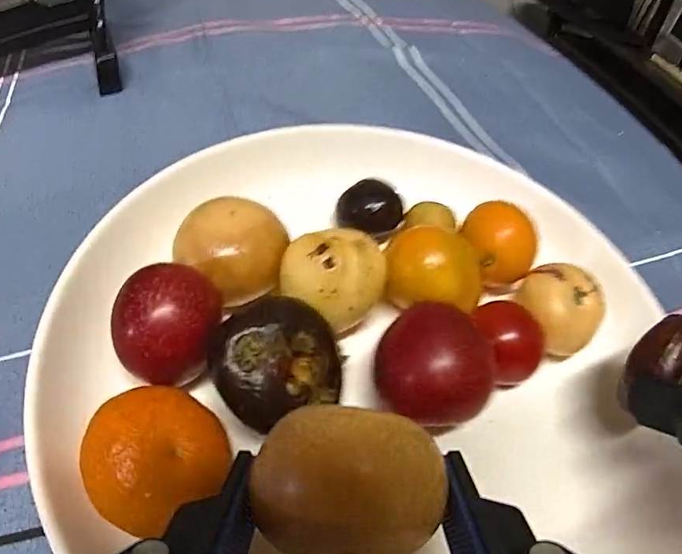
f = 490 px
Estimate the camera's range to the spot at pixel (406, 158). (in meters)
Roughly 0.234 meters.
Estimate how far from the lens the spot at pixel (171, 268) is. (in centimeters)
Roughly 14.9 centimeters.
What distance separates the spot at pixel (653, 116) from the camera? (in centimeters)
Roughly 81.9 centimeters.
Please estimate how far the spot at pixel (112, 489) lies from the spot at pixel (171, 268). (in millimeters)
Roughly 71 millimeters.
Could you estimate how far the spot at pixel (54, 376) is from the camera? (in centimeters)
Roughly 13.1 centimeters.
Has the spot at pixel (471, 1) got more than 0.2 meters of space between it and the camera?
Yes.
